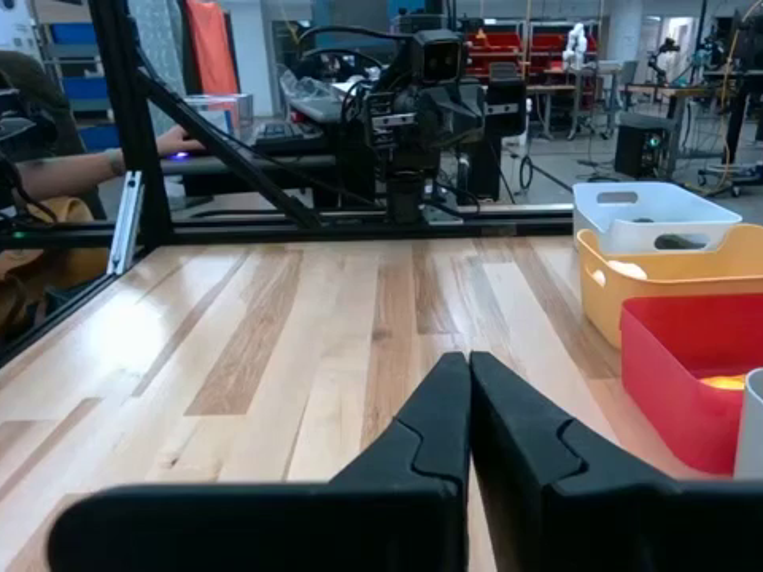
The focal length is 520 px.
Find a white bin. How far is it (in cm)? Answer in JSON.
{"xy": [611, 204], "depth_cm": 71.7}
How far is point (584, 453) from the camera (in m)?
0.064
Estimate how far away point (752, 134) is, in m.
4.732
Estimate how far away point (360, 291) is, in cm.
58.1
